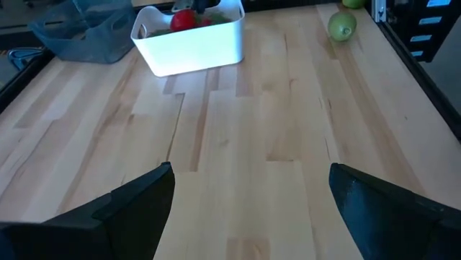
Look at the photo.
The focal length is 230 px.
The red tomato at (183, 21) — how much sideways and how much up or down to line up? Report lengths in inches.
3.9 to the left, then 3.9 up
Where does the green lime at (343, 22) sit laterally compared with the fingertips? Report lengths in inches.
7.4 to the right
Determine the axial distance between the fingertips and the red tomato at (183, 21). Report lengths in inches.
14.3
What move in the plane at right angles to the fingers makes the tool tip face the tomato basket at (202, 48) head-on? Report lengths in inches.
2.5 to the left, then 2.2 up
